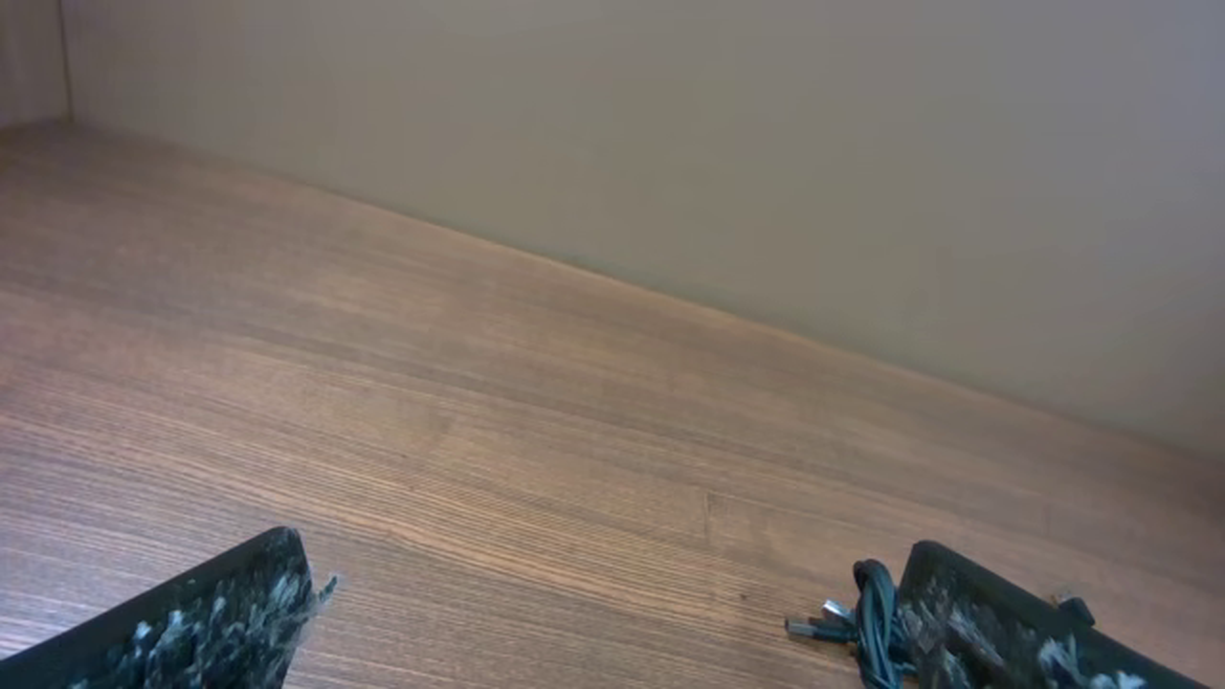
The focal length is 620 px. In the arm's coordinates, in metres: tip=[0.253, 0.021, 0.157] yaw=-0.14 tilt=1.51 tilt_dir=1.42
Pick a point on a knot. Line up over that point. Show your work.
Knot: at (879, 613)
Where the gripper would land: below the picture
Offset right in the picture ≈ 0.176 m
Offset up in the picture ≈ 0.133 m
Picture right, in the arm's axes = (cos(yaw), sin(yaw)) = (cos(-0.14), sin(-0.14)) = (0.990, -0.140)
Picture up, in the arm's axes = (-sin(yaw), cos(yaw)) = (0.140, 0.990)
Move = offset right × picture right + offset up × picture up = 0.176 × (0.990, -0.140) + 0.133 × (0.140, 0.990) = (0.193, 0.107) m
Target = tip + move = (0.253, 0.021) + (0.193, 0.107) = (0.446, 0.128) m
Length of the move = √(0.193² + 0.107²) = 0.221 m
Lined up already (within 0.02 m)? 0.221 ≥ 0.02, so no
